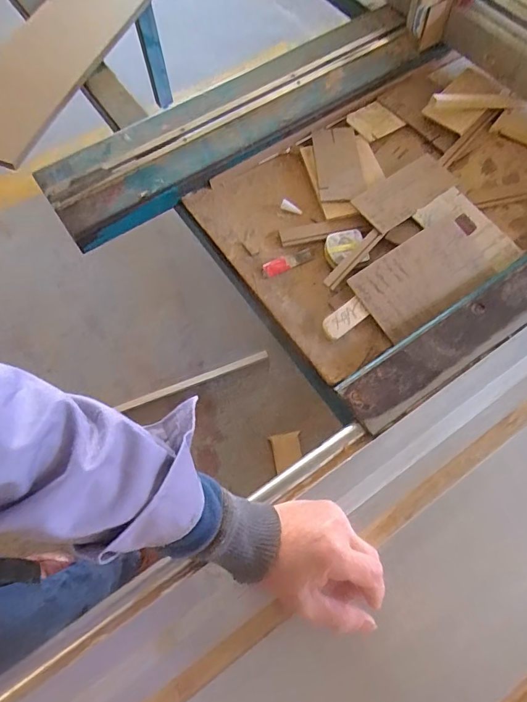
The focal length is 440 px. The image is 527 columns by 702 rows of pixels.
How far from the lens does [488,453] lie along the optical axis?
0.463 m

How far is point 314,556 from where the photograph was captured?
1.197 feet

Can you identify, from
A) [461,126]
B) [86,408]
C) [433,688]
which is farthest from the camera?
[461,126]

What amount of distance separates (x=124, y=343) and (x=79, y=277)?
276 mm

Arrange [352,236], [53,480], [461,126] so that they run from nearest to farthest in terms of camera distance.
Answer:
[53,480] → [352,236] → [461,126]

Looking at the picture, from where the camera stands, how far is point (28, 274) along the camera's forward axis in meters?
1.522

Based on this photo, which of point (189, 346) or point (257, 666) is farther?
point (189, 346)

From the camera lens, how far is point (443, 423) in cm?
48.0

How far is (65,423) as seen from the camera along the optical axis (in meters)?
0.305

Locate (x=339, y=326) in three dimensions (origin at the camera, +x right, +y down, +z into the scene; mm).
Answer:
(96, -31, 558)

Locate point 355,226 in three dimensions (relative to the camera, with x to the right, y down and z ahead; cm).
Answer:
(12.7, -17.4, 61.6)

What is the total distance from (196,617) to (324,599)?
0.127 meters

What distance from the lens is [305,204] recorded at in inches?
25.65

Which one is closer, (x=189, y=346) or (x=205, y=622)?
(x=205, y=622)

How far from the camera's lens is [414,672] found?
1.288ft

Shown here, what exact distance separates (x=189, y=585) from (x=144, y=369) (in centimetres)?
109.2

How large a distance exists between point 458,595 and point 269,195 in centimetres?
55.2

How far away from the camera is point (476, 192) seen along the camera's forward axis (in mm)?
637

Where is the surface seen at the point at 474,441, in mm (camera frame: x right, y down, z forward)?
(224, 96, 469)

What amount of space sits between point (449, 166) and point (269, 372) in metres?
0.810

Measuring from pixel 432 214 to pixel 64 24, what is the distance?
80.9cm

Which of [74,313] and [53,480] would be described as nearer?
[53,480]

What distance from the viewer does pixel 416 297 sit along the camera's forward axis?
56.8 cm
